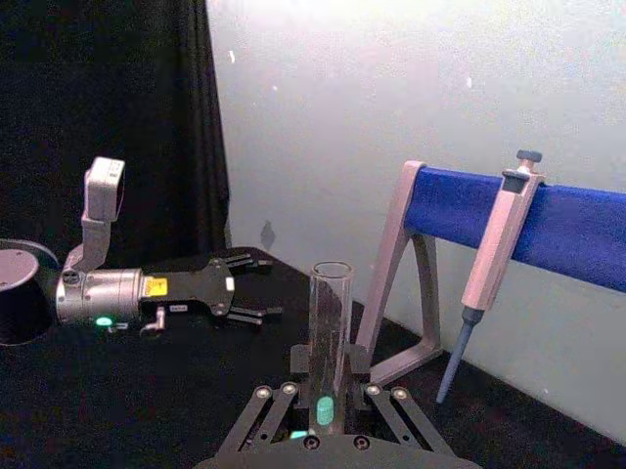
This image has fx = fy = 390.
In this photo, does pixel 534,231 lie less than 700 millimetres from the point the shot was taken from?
yes
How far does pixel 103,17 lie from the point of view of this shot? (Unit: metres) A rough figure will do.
Pixel 103,17 sits about 0.85 metres away.
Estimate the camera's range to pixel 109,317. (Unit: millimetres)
Estimated at 389 millimetres.
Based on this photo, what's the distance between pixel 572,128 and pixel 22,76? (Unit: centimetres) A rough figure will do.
I get 98 centimetres.
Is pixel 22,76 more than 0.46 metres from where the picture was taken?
yes
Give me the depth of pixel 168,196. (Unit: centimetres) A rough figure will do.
Roughly 102 centimetres.
